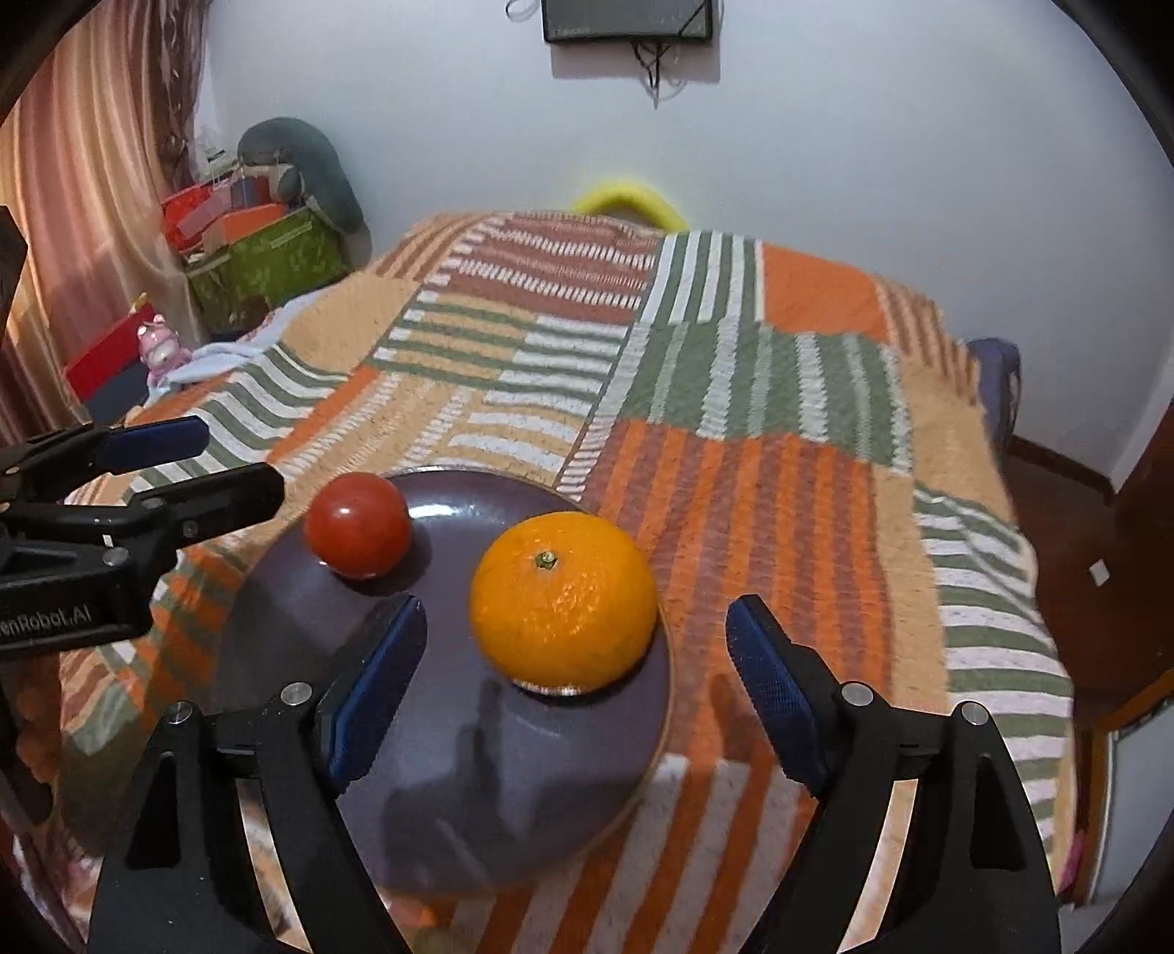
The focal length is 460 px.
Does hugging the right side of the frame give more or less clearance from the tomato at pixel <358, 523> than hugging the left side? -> More.
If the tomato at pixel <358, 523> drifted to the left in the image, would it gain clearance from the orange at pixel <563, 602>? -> Yes.
